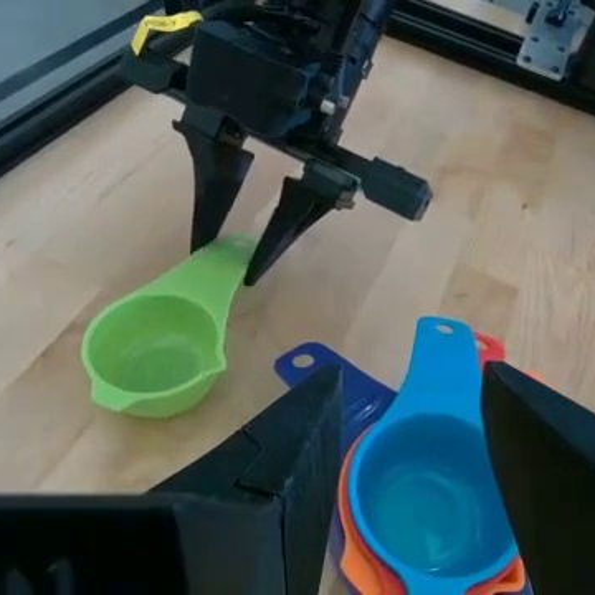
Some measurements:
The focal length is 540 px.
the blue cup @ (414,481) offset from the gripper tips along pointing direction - 9 centimeters
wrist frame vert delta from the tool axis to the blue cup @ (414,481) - down 10 centimeters
